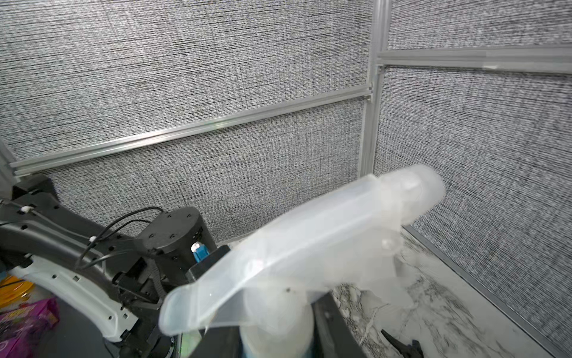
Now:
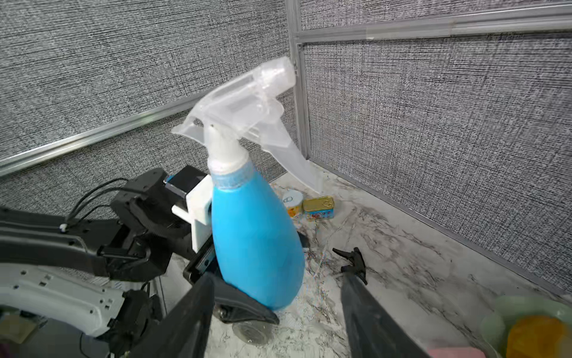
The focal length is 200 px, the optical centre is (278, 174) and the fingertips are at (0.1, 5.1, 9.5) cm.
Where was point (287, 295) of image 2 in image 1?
out of view
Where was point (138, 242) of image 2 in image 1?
[153, 284]
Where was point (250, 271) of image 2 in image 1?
out of view
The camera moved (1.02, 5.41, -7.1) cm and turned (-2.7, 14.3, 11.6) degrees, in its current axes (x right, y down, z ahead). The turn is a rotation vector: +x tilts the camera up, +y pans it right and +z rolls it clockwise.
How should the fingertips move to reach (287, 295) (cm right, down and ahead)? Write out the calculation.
In image 1: out of view, so can't triangulate
Estimated depth ≈ 19.5 cm
Right of the camera ≈ 0.8 cm
Down from the camera ≈ 11.0 cm
From the fingertips = (right, down, depth) - fingertips = (0.8, 11.0, 19.5) - (0.1, 5.1, 9.5) = (0.7, 5.9, 10.0) cm
Between the fingers? no
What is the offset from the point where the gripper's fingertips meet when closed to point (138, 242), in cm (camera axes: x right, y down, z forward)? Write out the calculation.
In image 1: (153, 284)
Lens distortion: small
Corrected for the turn = (153, 284) rotated by (2.7, -14.3, -11.6) degrees = (106, 325)
Parallax in y = 325 - 242 = 83 px
Pixels from centre = 325 - 174 = 151 px
Depth = (focal length × move down - pixels from centre × move ahead) / parallax = (200 × 5.41 - 151 × (-7.1)) / 83 = (1082 - (-1072.1)) / 83 = 2154.1 / 83 = 26.0 cm
Right of the camera ≈ -18.2 cm
Down from the camera ≈ 8.2 cm
From the fingertips = (right, down, depth) - fingertips = (-18.2, 8.2, 26.0) - (0.1, 5.1, 9.5) = (-18.3, 3.1, 16.5) cm
Between the fingers? no
